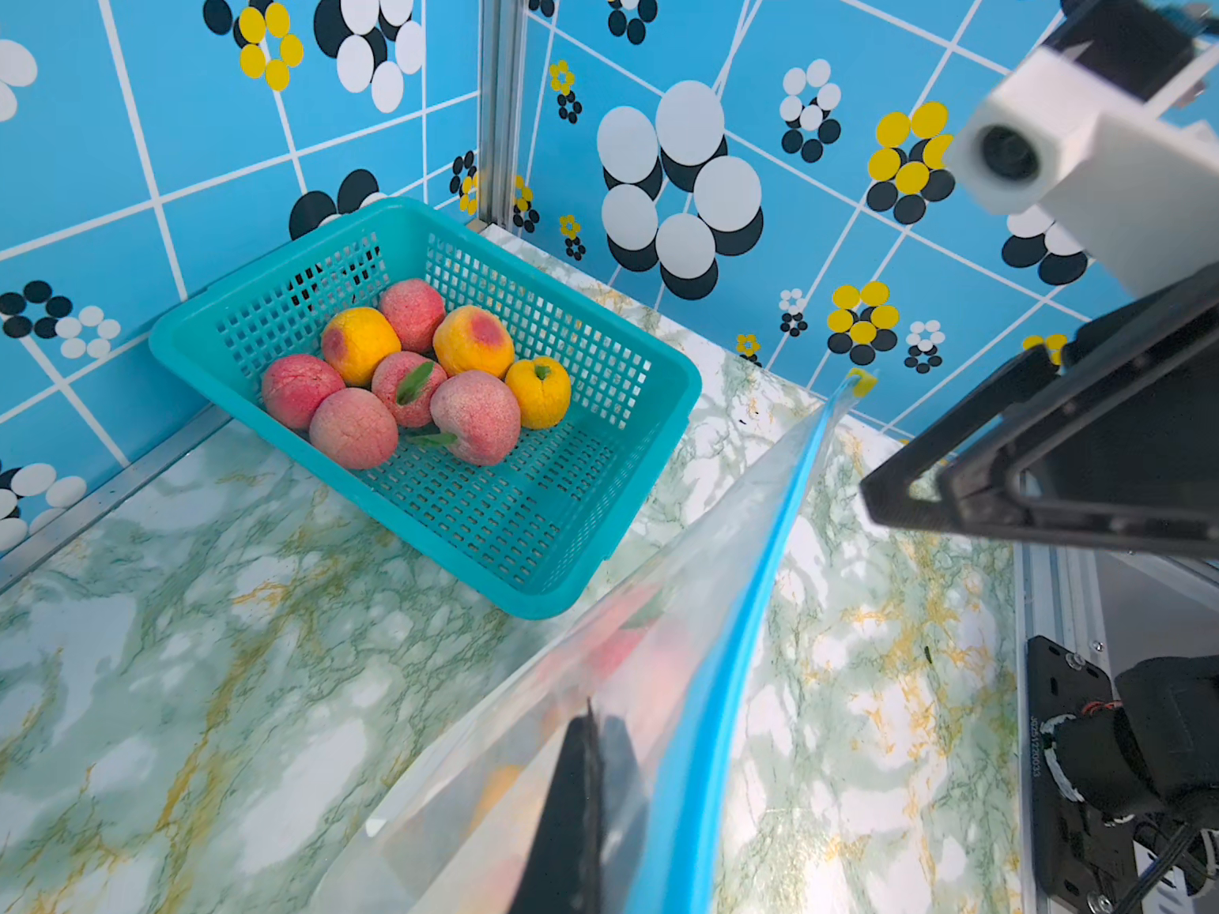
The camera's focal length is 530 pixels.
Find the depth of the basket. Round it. It's about 46 centimeters away.
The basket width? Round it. roughly 36 centimeters
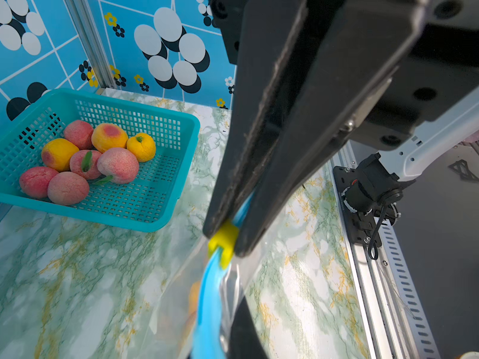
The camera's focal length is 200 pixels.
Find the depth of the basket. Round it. It's about 44 centimeters away.
